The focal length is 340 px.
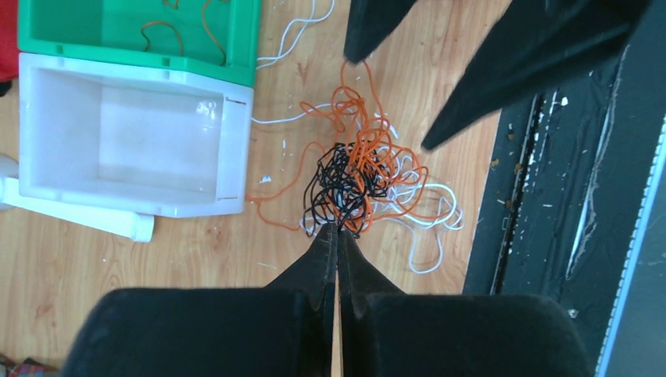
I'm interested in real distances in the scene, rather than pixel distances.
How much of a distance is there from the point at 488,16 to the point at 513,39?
0.274m

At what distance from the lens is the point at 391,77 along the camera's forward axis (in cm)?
33.8

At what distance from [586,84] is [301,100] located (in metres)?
0.282

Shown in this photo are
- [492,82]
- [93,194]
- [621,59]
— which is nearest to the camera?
[492,82]

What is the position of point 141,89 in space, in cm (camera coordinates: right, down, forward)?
(-20.1, -10.5, 34.2)

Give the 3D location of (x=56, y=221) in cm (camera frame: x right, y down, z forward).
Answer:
(-31.6, 3.3, 37.3)

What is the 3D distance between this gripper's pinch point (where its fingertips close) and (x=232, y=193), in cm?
20.0

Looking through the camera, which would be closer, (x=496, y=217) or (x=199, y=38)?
(x=199, y=38)

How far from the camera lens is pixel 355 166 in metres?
0.322

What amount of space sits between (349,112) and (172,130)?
186 millimetres

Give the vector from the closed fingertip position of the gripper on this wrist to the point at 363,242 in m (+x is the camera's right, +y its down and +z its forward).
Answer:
(0.026, 0.035, 0.211)

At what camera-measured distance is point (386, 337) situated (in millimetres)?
32

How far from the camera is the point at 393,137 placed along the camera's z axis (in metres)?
0.345

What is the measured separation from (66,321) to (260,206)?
0.270m

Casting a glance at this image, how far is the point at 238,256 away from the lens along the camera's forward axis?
1.209ft

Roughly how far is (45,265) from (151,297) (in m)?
0.473

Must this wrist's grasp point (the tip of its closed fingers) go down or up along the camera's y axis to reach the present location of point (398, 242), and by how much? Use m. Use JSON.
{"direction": "down", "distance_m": 0.035}

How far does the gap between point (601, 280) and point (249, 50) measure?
1.374ft

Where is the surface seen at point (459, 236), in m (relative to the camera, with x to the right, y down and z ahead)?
(0.126, 0.047, 0.355)

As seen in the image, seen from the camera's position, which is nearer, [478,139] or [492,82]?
[492,82]

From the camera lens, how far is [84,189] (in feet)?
0.978

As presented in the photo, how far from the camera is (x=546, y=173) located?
343 mm

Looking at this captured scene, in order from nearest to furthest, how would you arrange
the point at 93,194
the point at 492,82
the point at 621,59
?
1. the point at 492,82
2. the point at 93,194
3. the point at 621,59

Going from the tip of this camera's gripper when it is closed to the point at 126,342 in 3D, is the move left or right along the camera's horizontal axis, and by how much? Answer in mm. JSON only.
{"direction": "left", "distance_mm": 19}

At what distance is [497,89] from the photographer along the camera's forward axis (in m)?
0.119

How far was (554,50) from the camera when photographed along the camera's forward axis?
0.112 m
